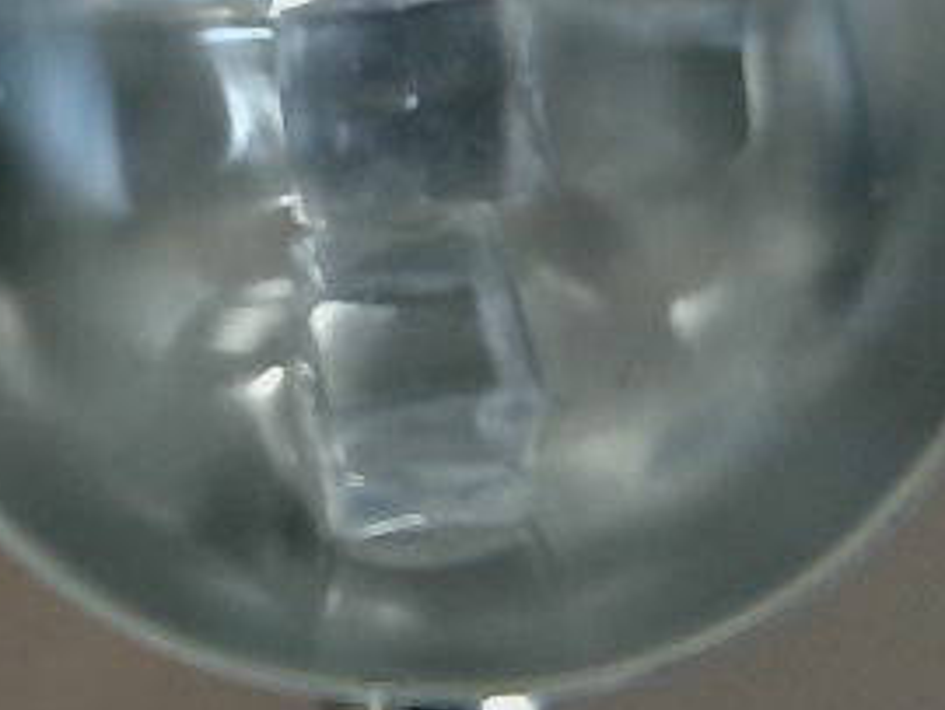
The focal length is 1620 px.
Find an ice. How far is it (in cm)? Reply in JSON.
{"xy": [425, 396], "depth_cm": 12.2}
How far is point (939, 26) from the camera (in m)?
0.14
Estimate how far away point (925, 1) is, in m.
0.14
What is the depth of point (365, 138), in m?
0.13
